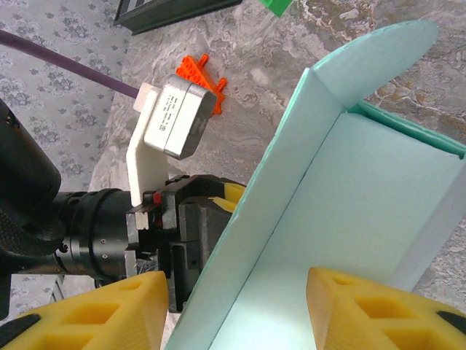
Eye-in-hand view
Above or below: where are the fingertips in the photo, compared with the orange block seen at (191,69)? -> Below.
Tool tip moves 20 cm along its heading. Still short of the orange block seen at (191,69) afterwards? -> Yes.
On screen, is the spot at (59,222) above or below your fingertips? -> Above.
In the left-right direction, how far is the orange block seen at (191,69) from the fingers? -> 2.1 in left.
